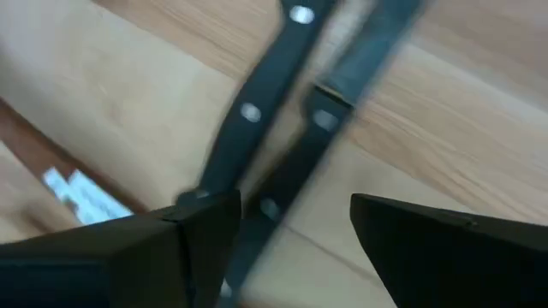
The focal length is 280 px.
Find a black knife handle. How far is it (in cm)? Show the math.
Position in the image: (267, 85)
Endpoints: (245, 82), (282, 102)
Size in pixels = √((282 - 245)² + (102 - 82)²) = 42 px
Real size ≈ 1.7 cm
Depth = focal length · real size / size in pixels = 280 · 1.7 / 42 = 11.3 cm
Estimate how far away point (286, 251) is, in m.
0.12
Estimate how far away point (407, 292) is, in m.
0.08
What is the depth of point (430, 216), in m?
0.07
